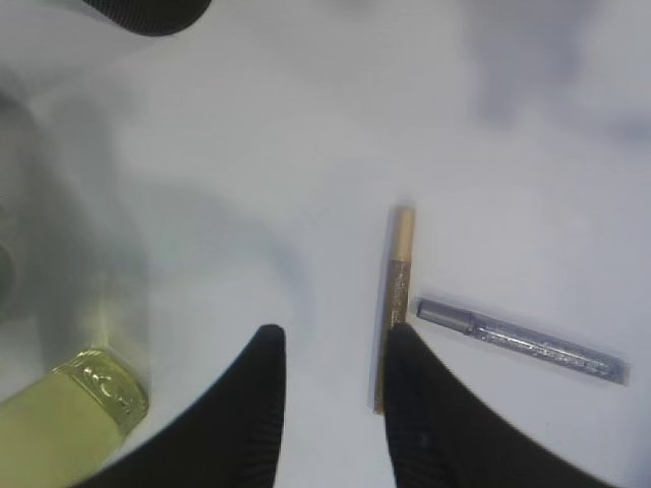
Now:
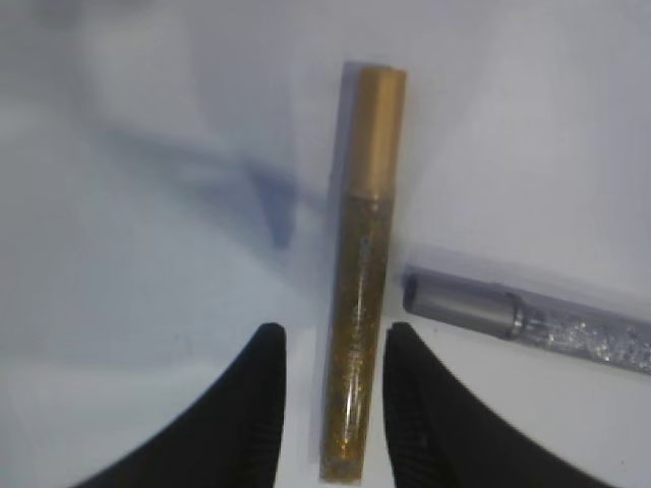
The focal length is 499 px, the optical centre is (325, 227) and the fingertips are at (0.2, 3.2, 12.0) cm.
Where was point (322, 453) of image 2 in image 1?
[375, 395]
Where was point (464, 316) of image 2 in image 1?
[444, 321]
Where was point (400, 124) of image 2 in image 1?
[413, 230]
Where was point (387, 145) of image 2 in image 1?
[407, 238]
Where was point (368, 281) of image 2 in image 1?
[399, 299]
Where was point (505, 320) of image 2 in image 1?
[464, 324]
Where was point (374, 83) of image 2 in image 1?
[401, 214]
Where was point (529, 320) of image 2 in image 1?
[477, 325]
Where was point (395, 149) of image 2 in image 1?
[411, 240]
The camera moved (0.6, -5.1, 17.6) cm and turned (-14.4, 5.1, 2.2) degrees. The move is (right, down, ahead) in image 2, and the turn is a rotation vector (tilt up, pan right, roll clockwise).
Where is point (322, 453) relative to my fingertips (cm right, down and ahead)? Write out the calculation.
In image 1: (375, 395)
Lens distortion: small
Corrected for the turn = (375, 395) rotated by (14.4, -5.1, -2.2) degrees = (333, 262)
Disparity in y = 262 - 453 = -191 px
Pixels from centre = 262 - 227 = 35 px
Depth = (focal length × move down - pixels from centre × move ahead) / disparity = (499 × (-5.1) - 35 × 17.6) / (-191) = (-2544.9 - 616) / (-191) = -3160.9 / (-191) = 16.5 cm
Right of the camera = (x - centre x) × depth / focal length = (322 - 325) × 16.5 / 499 = -0.1 cm
Down from the camera = (y - centre y) × depth / focal length = (453 - 227) × 16.5 / 499 = 7.5 cm
Offset = (right, down, depth) - fingertips = (-0.1, 7.5, 16.5) - (0.2, 3.2, 12.0) = (-0.3, 4.3, 4.5) cm
If I closed now, would that point be between the fingertips? no
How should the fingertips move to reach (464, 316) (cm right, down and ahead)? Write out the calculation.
In image 1: (444, 321)
Lens distortion: small
Corrected for the turn = (444, 321) rotated by (14.4, -5.1, -2.2) degrees = (397, 190)
Disparity in y = 190 - 316 = -126 px
Pixels from centre = 190 - 227 = -37 px
Depth = (focal length × move down - pixels from centre × move ahead) / disparity = (499 × (-5.1) - (-37) × 17.6) / (-126) = (-2544.9 - (-651.2)) / (-126) = -1893.7 / (-126) = 15.0 cm
Right of the camera = (x - centre x) × depth / focal length = (464 - 325) × 15.0 / 499 = 4.2 cm
Down from the camera = (y - centre y) × depth / focal length = (316 - 227) × 15.0 / 499 = 2.7 cm
Offset = (right, down, depth) - fingertips = (4.2, 2.7, 15.0) - (0.2, 3.2, 12.0) = (4.0, -0.5, 3.0) cm
If I closed now, would that point be between the fingertips? no
